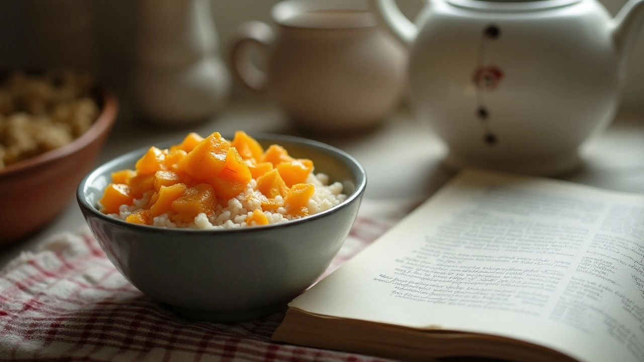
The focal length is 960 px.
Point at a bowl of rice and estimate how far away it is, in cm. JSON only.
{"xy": [226, 229], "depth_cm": 41.6}
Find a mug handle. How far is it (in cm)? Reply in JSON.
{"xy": [242, 55], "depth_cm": 75.1}
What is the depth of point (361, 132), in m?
0.744
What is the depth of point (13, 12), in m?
0.767
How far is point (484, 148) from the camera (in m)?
0.611
